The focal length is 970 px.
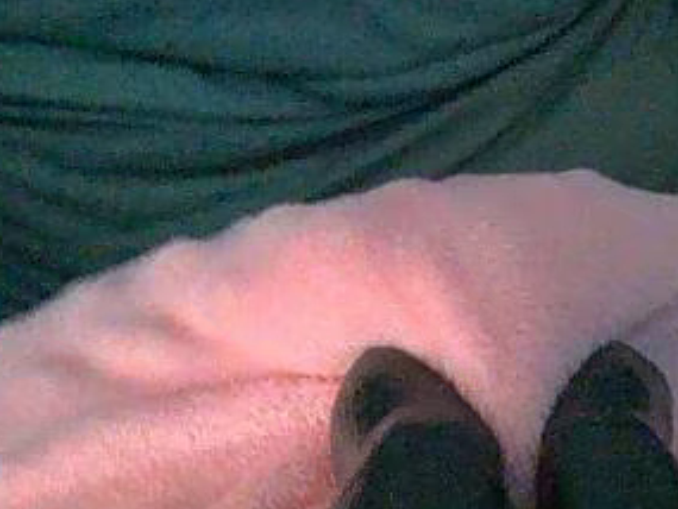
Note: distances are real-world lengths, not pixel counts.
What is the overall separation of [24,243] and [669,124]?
1.333 ft

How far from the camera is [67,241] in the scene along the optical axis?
54.5 cm

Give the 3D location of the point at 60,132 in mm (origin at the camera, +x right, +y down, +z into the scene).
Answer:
(-144, -63, 529)

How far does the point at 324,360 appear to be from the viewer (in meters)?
0.117

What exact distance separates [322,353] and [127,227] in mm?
440

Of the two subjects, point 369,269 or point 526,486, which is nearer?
point 526,486

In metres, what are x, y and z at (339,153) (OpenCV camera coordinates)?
(0.001, -0.056, 0.555)

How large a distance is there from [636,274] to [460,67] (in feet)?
1.535

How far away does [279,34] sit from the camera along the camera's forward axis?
0.530 metres

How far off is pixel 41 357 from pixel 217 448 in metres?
0.041

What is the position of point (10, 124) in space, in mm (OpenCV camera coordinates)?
(-170, -66, 530)

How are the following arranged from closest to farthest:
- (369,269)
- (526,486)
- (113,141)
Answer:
(526,486) < (369,269) < (113,141)

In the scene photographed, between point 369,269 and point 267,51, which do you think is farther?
point 267,51

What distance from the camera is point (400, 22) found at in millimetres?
547

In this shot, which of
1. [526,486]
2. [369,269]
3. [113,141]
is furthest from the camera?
[113,141]

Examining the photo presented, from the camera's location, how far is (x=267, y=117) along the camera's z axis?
1.772 ft

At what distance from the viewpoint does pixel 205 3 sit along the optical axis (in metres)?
0.519

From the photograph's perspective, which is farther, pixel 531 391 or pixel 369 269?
pixel 369 269

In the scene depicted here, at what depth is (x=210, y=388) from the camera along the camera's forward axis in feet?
0.413

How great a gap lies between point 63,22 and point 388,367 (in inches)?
18.15

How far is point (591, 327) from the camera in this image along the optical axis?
99 mm

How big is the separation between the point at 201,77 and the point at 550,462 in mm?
475

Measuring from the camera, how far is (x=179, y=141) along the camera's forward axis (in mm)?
534
